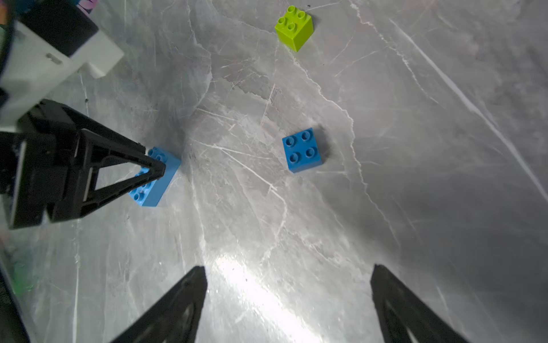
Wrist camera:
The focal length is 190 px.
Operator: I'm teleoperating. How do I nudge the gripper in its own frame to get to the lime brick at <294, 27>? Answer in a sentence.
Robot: The end effector reaches the lime brick at <294, 27> with its fingertips after moving 10 mm right, 121 mm up and 189 mm forward.
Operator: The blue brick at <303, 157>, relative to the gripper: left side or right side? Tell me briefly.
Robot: The blue brick at <303, 157> lies to the gripper's right.
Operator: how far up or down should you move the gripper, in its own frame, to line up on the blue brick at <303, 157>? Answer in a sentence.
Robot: Seen from the wrist camera, the blue brick at <303, 157> sits off the gripper axis vertically, at 14 mm up.
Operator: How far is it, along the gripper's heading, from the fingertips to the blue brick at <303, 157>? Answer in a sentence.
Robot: Measured along the approach axis, the fingertips are short of the blue brick at <303, 157> by 103 mm.
